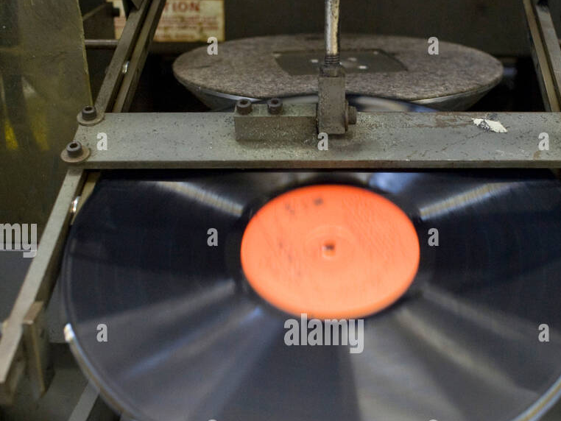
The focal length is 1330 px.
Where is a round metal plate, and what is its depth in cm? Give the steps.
Pixel: (357, 59)
Edges: (173, 68), (501, 71)
Size in pixels = √((501 - 173)² + (71 - 68)²) = 328 px
True size ≈ 25.1 cm
Distance from the camera = focal length · true size / size in pixels = 1330 · 25.1 / 328 = 101.8 cm
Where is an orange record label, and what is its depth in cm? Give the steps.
Pixel: (330, 252)
Edges: (241, 249), (419, 252)
Size in pixels = √((419 - 241)² + (252 - 249)²) = 178 px
True size ≈ 10.6 cm
Distance from the camera = focal length · true size / size in pixels = 1330 · 10.6 / 178 = 79.2 cm
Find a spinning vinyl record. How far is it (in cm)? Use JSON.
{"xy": [332, 314], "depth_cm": 76.2}
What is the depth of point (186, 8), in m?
1.193
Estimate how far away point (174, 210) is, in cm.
80.5
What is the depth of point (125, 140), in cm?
83.2
